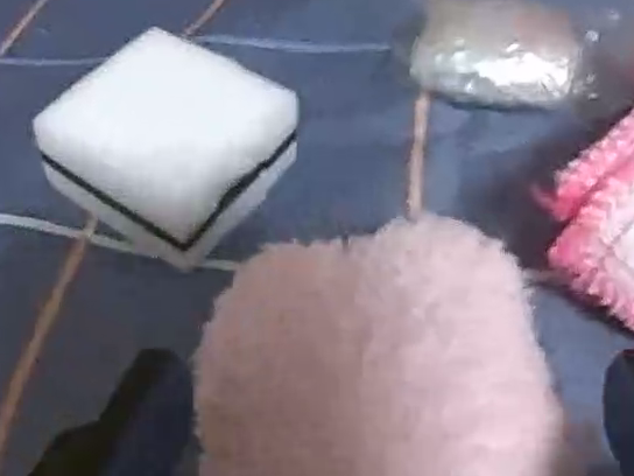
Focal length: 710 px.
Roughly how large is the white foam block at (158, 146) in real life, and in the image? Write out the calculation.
Actual size ≈ 5.7 cm
Opposite edges: (104, 223), (223, 57)
Apparent size = sqrt((223 - 104)^2 + (223 - 57)^2) = 204 px
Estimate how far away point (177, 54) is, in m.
0.198
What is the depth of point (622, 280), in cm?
15.1
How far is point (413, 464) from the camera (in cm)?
10.9
